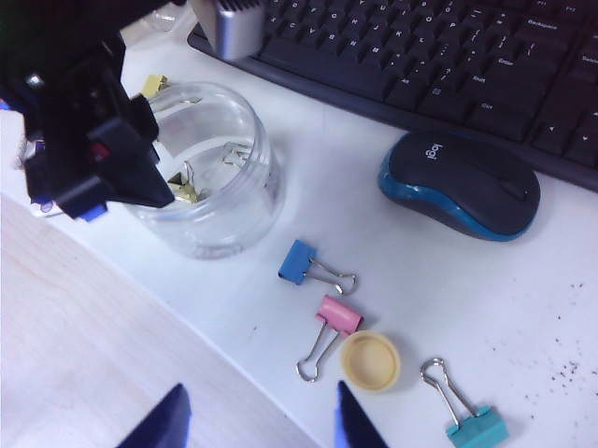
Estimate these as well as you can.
How far away does the mouse @ (x=460, y=183) sit from the point where this was shot, in m? Number only.
0.249
Compute the depth of the surface at (x=283, y=140) in camera coordinates. (in m) Number only.
0.330
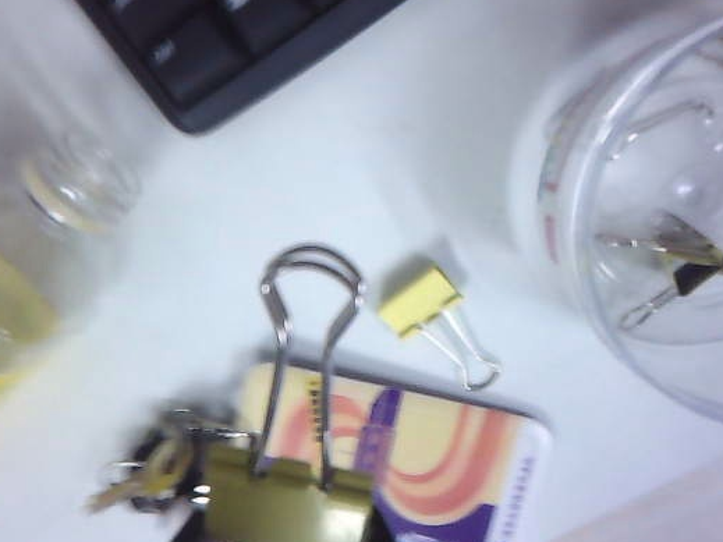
How far away does the clip @ (x=286, y=496) sit from the point where this was shot, in m? Number only.
0.092
Compute the depth of the surface at (x=355, y=275) in camera coordinates. (in m) Number only.
0.219
